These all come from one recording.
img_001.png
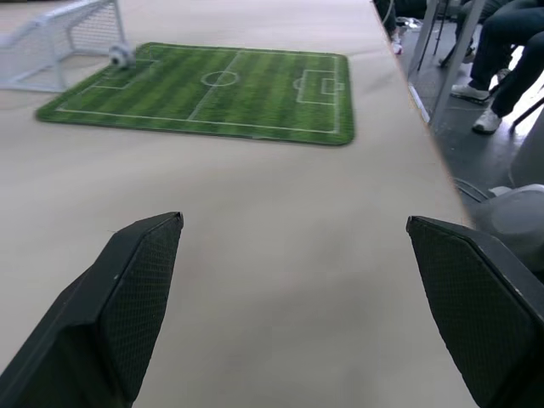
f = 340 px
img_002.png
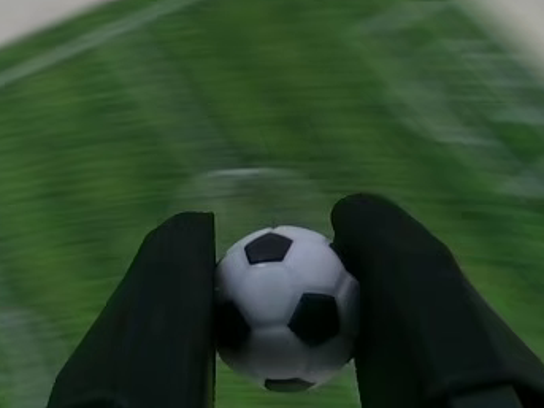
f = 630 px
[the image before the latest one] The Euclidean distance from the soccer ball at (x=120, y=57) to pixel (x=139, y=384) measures fourteen inches.
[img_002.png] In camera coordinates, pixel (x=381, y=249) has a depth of three inches.
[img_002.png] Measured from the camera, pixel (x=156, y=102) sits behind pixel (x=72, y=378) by six inches.
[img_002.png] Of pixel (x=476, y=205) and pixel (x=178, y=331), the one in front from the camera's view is pixel (x=178, y=331).
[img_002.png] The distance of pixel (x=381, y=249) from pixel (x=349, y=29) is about six inches.
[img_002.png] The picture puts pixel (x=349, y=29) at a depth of nine inches.
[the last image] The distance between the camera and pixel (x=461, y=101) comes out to eight inches.
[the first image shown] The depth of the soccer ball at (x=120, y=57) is thirteen inches.
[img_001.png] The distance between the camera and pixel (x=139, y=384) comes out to three inches.
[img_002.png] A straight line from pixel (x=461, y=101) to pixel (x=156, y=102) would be four inches long.
